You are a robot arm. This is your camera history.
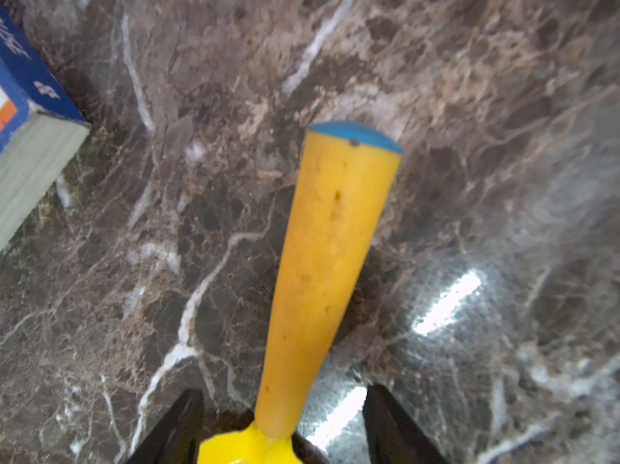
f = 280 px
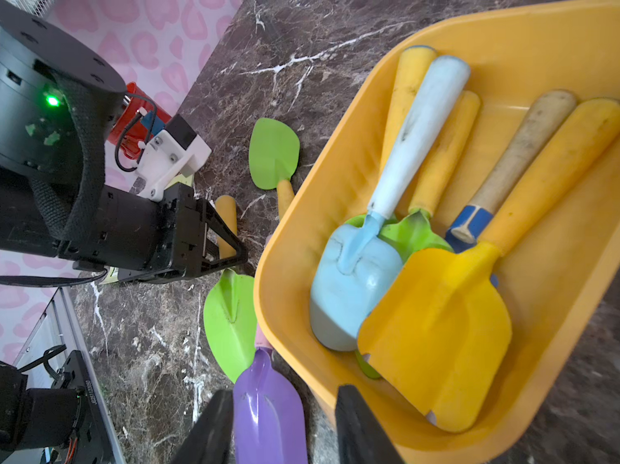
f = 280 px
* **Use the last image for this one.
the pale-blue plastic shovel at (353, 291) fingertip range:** 116 millimetres.
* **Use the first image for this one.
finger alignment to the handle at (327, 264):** 13 millimetres to the right, 51 millimetres up.
